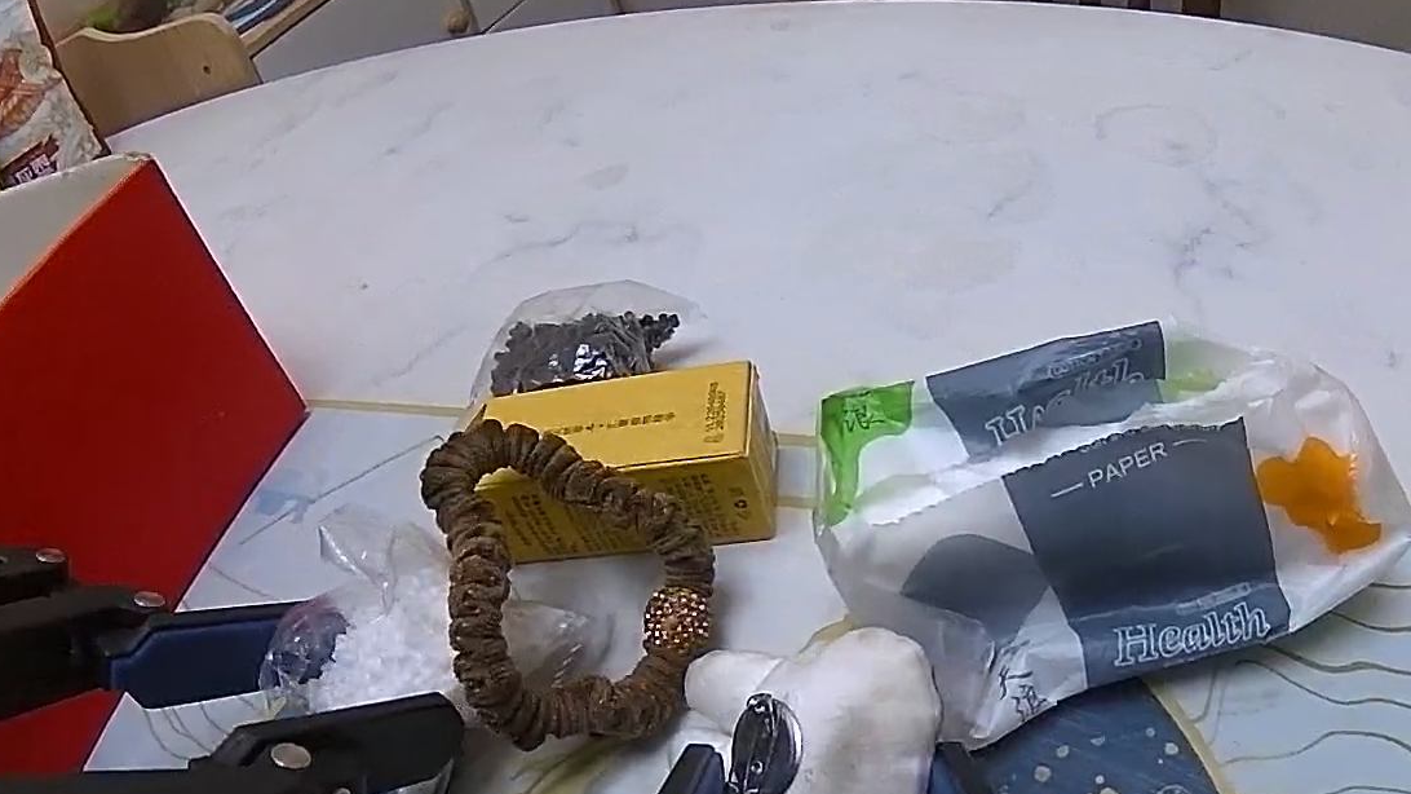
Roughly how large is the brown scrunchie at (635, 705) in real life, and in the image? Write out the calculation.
Actual span ≈ 6.6 cm
Opposite edges: (550, 434), (606, 736)
Span in pixels = sqrt((606 - 550)^2 + (736 - 434)^2) = 307 px
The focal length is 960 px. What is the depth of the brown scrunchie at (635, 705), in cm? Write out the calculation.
Depth = focal length * actual span / span in pixels = 960 * 6.6 / 307 = 20.6 cm
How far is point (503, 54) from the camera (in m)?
0.47
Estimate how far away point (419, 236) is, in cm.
35.7
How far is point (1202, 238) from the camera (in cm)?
27.5
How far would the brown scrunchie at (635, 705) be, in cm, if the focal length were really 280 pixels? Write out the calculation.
Depth = focal length * actual span / span in pixels = 280 * 6.6 / 307 = 6.0 cm
